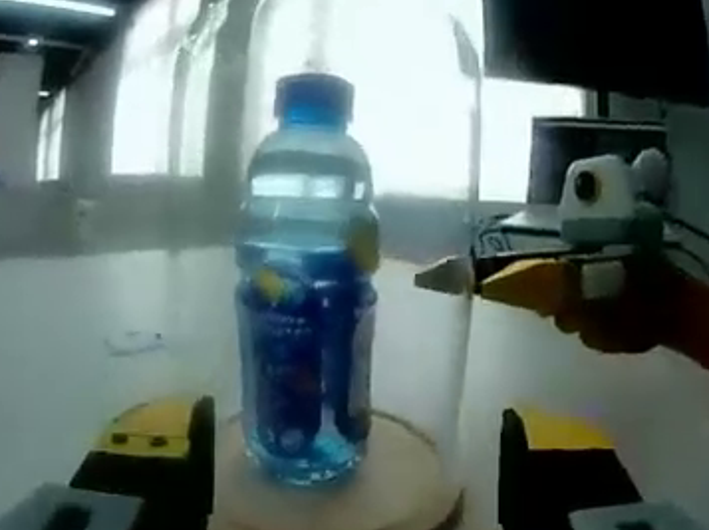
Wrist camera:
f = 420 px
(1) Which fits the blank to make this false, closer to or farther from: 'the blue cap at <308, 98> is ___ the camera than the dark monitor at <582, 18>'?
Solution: farther from
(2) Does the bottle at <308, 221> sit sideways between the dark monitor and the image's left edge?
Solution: yes
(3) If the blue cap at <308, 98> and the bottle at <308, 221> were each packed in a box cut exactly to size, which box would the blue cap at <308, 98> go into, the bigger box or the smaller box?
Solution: the smaller box
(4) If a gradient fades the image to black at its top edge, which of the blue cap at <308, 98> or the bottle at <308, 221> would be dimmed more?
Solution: the blue cap
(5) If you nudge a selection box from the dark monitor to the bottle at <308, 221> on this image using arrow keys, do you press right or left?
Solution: left
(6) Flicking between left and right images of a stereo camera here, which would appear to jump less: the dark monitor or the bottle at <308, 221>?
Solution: the dark monitor
